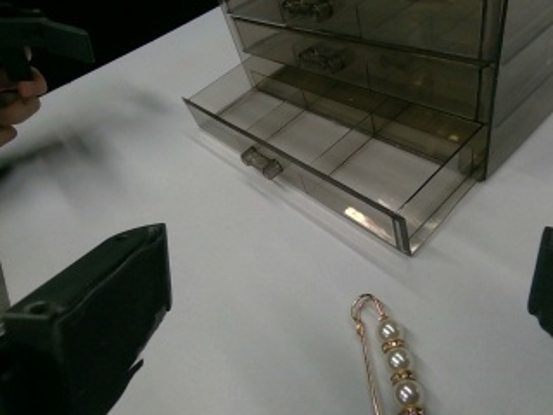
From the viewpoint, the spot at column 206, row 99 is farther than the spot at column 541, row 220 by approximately 15.5 centimetres.
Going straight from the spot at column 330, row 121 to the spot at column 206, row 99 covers 11.4 centimetres.
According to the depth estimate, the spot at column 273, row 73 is 31.5 centimetres from the camera.
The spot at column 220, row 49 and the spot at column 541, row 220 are 40.5 centimetres apart.
